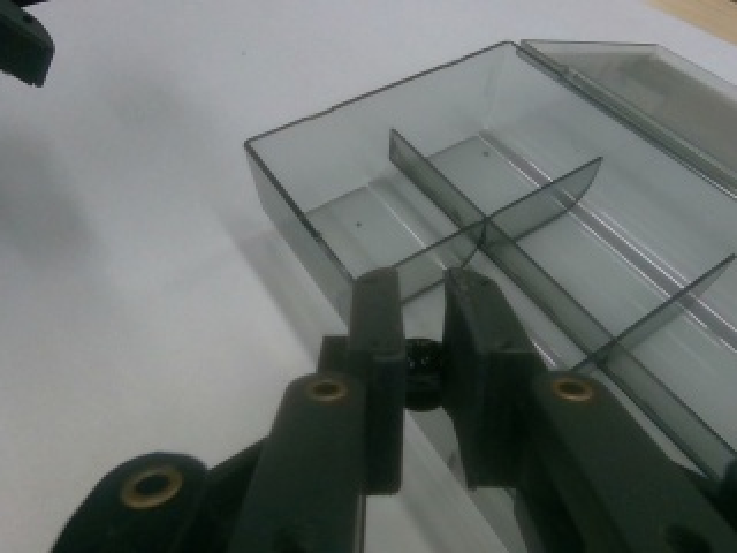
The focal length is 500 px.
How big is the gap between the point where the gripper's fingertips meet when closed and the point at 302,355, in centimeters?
7.6

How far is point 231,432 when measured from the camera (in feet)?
0.53

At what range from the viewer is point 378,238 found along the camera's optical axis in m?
0.21

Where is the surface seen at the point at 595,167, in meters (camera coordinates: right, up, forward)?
(0.090, 0.044, 0.197)

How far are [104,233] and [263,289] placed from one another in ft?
0.25

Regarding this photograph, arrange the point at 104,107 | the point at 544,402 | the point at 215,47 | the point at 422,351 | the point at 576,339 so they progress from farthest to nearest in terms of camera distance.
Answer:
the point at 215,47 → the point at 104,107 → the point at 576,339 → the point at 422,351 → the point at 544,402

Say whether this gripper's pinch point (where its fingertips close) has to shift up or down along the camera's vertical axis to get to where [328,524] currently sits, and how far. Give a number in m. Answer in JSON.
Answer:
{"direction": "down", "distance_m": 0.017}

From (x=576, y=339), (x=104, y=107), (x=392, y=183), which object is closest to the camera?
(x=576, y=339)

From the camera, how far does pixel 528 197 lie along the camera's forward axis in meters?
0.18

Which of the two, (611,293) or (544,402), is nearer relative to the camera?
(544,402)

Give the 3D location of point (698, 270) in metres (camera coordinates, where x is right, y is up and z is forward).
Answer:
(0.130, 0.002, 0.193)

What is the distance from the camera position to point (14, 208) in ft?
0.72

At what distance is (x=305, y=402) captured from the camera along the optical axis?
0.07 metres

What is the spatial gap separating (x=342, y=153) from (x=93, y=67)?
18.2 cm

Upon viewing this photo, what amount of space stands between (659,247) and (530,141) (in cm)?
7.6

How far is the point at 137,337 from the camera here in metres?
0.18

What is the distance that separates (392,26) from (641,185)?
0.589 ft

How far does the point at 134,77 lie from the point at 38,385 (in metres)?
0.18

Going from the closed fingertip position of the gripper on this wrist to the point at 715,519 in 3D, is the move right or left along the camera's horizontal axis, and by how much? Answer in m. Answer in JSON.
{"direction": "right", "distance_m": 0.022}

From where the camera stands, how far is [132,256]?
0.20 meters

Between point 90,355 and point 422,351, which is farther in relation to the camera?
point 90,355

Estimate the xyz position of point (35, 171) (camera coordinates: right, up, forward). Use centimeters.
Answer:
(-15.6, 4.9, 23.5)

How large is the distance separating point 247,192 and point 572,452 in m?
0.19

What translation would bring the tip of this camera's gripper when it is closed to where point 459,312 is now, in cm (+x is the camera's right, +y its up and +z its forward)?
(0.5, 0.0, -2.6)

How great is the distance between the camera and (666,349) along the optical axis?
17.3cm

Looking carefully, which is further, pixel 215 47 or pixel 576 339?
pixel 215 47

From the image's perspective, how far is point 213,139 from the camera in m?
0.25
